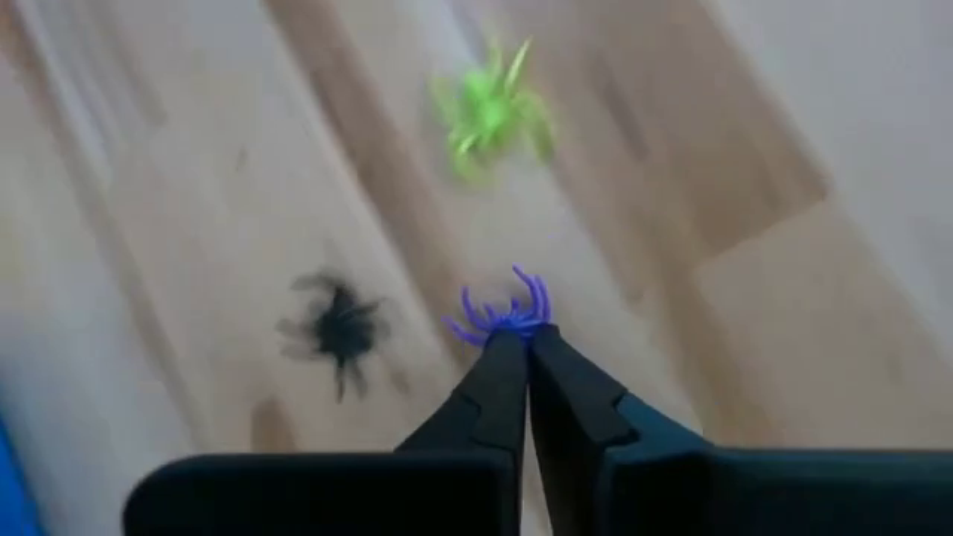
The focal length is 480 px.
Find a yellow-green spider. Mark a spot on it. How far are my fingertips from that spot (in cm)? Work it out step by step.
Where the fingertips would meet: pixel (531, 350), depth ~ 10.9 cm
Yellow-green spider: pixel (492, 107), depth ~ 10.4 cm
Forward = object depth - fingertip depth = 10.4 - 10.9 = -0.5 cm
Right of the fingertips ~ -0.9 cm
Down from the fingertips ~ -5.3 cm
Distance = sqrt(forward**2 + right**2 + down**2) = sqrt((-0.5)**2 + (-0.9)**2 + (-5.3)**2) = 5.4 cm
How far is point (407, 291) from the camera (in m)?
0.115
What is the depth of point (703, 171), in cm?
9.2
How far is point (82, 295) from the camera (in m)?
0.155
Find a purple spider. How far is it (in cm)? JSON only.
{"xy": [518, 323], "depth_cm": 10.6}
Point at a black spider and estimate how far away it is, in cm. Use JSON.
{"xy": [340, 331], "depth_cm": 12.2}
